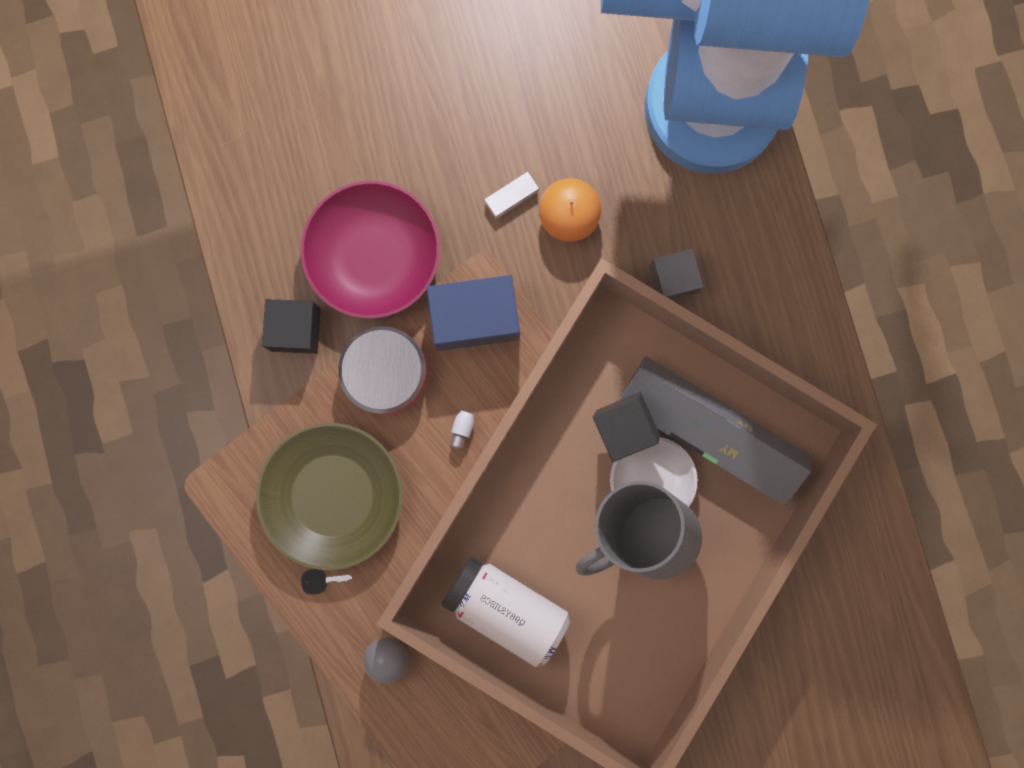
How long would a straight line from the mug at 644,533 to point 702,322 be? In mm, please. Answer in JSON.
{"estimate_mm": 209}
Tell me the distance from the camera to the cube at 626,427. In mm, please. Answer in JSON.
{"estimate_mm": 1094}
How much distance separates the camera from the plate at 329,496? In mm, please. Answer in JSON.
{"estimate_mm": 1169}
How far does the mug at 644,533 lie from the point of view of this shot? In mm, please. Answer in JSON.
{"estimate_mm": 1136}
